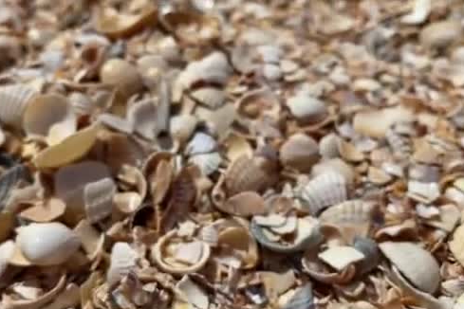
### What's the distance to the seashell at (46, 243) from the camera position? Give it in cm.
39.9

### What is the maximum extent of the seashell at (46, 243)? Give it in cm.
2.2

